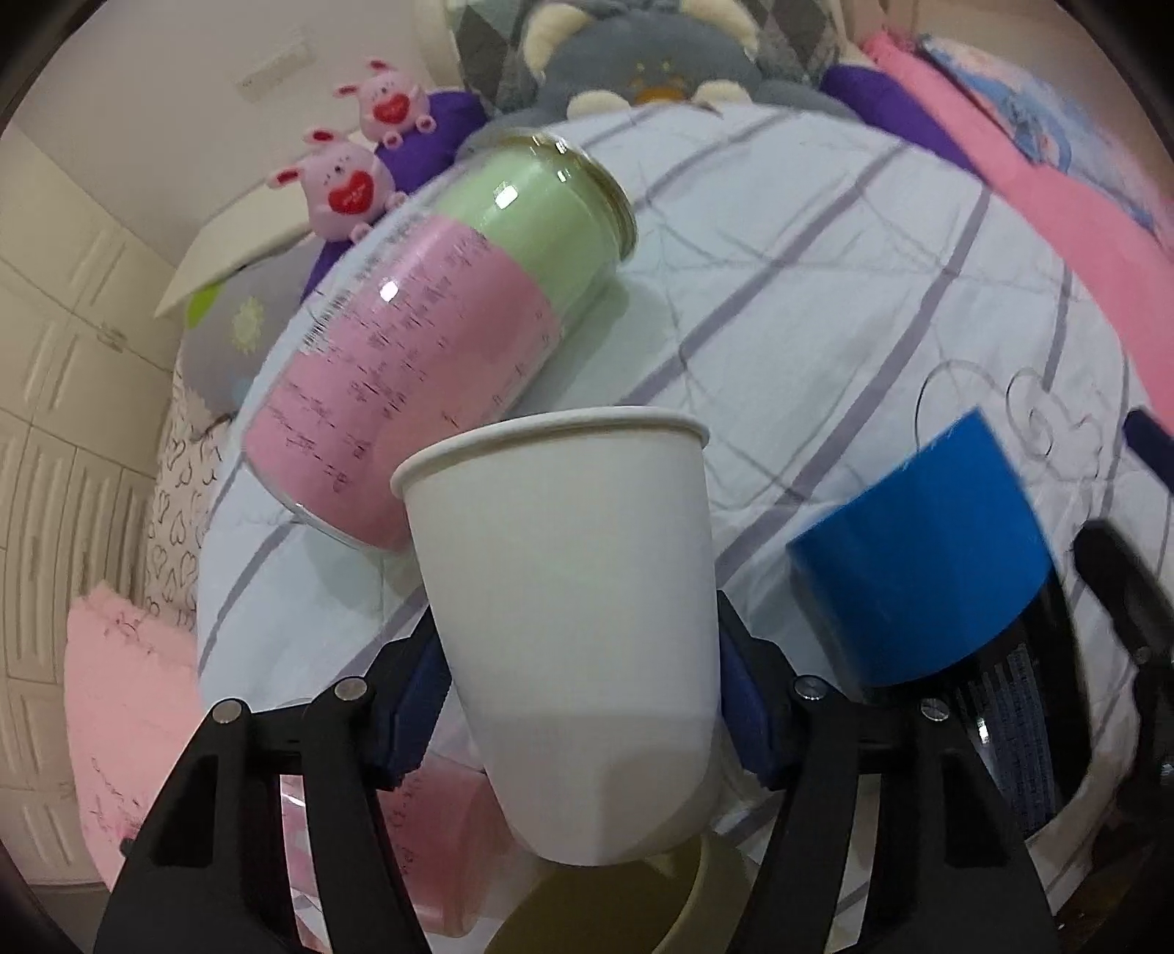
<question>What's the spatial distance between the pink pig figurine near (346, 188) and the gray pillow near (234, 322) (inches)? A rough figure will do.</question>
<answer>22</answer>
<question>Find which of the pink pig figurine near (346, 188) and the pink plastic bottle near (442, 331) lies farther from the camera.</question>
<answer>pink pig figurine</answer>
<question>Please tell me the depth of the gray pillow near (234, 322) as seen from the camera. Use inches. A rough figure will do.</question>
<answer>27</answer>
